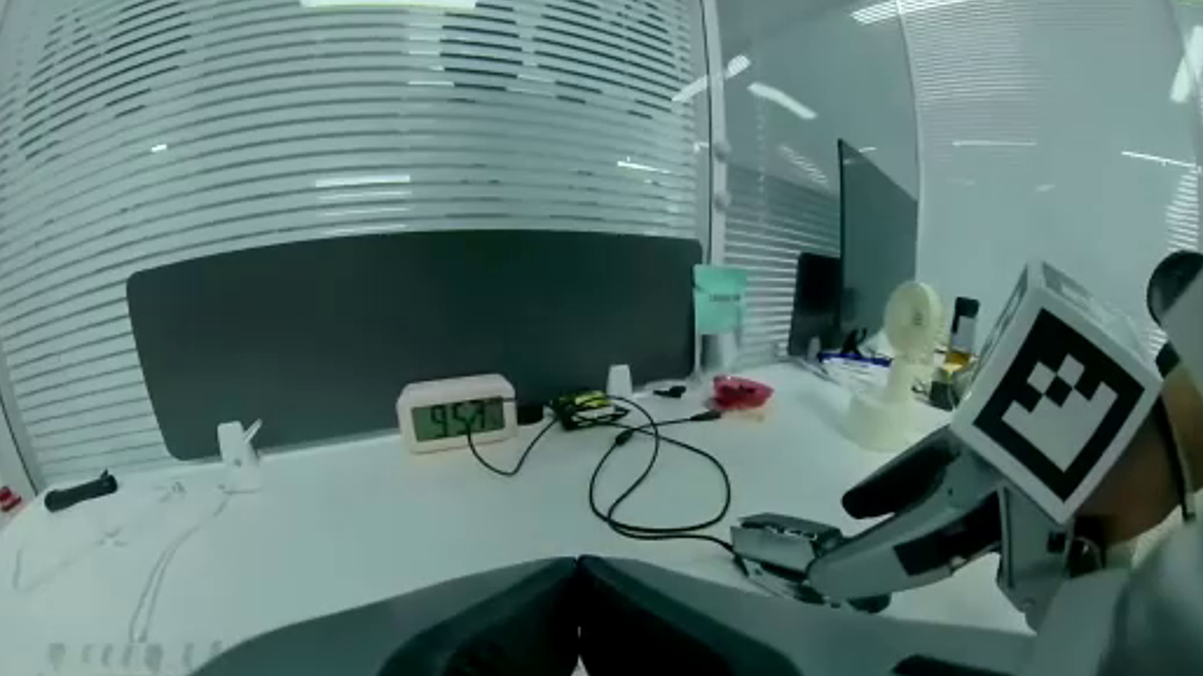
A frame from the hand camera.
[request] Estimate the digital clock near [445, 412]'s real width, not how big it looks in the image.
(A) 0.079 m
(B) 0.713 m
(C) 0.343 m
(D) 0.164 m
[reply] (A)
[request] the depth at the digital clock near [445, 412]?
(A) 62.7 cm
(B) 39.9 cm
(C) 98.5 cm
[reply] (B)
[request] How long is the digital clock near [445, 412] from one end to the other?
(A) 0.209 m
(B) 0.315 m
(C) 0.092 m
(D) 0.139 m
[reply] (D)
